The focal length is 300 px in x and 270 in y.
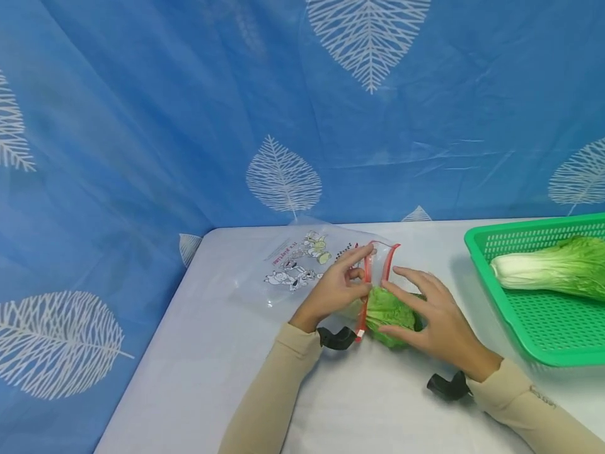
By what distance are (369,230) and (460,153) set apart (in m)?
0.255

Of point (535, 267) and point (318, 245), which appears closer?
point (535, 267)

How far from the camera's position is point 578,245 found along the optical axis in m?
0.485

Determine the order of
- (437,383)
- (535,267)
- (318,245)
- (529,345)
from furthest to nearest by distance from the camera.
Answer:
1. (318,245)
2. (535,267)
3. (437,383)
4. (529,345)

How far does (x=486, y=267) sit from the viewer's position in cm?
47.0

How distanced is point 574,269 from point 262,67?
0.637m

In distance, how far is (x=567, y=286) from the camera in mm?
475

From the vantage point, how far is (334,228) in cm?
68.3

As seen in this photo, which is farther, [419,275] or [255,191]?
[255,191]

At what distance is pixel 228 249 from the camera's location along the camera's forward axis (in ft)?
2.367

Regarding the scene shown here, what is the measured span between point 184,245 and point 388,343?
1.719ft

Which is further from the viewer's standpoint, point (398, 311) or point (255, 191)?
point (255, 191)

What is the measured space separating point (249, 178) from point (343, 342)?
41.3cm

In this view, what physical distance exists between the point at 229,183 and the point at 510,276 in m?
0.594

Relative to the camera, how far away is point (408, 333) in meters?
0.413

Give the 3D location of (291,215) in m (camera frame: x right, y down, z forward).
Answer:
(-0.027, -0.032, 0.748)

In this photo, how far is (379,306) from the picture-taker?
48.4cm

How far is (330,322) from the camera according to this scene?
50.2 centimetres

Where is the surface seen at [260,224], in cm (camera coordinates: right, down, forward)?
(-10.9, -0.8, 77.2)

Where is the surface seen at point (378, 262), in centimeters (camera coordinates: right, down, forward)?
(15.0, 7.7, 57.3)

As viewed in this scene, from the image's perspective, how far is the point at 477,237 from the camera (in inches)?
20.63

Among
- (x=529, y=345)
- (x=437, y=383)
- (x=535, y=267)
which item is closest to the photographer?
(x=529, y=345)

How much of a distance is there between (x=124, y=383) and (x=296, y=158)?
55.5cm
